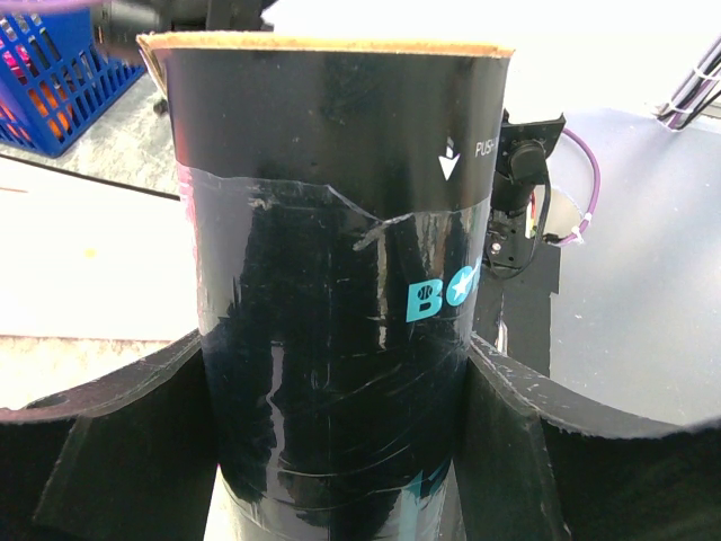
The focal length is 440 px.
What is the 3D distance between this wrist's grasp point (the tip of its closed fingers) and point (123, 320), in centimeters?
33.3

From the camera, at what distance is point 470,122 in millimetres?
71

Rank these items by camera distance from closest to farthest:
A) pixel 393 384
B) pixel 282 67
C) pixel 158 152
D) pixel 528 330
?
pixel 282 67 → pixel 393 384 → pixel 528 330 → pixel 158 152

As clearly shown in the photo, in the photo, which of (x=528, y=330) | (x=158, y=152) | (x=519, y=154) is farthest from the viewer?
(x=158, y=152)

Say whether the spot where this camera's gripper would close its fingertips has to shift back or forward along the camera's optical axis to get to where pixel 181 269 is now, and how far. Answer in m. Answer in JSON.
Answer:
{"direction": "forward", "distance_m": 0.280}

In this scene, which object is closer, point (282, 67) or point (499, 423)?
point (282, 67)

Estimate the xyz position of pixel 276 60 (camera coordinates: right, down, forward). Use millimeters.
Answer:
(-11, -29, 60)

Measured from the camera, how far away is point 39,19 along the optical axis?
44.5 cm

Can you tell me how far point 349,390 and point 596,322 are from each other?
46.2cm

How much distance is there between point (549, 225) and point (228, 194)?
1.743ft

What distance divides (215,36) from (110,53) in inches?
13.03

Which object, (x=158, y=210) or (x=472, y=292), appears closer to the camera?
(x=472, y=292)

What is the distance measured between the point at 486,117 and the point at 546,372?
414 millimetres

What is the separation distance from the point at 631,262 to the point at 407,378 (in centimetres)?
53.0

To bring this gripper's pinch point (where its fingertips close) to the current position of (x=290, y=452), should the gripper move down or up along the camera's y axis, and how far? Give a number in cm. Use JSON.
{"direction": "down", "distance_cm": 1.9}

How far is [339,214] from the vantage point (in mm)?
69

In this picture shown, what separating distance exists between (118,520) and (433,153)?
0.272ft

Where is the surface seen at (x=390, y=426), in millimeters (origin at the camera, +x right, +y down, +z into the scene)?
(6, 31, 90)

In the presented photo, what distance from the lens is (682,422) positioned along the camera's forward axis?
1.368 ft

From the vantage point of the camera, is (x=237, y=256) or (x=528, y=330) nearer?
(x=237, y=256)

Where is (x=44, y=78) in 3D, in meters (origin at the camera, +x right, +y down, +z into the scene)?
(-0.341, -0.212, 0.473)

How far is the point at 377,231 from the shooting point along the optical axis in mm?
71

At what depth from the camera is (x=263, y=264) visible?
74 millimetres

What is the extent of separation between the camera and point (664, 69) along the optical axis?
65.3 cm

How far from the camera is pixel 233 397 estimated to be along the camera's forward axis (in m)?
0.092

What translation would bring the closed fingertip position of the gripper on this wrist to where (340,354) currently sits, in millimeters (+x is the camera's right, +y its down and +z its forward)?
(3, -3, -70)

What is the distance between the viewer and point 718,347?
1.518ft
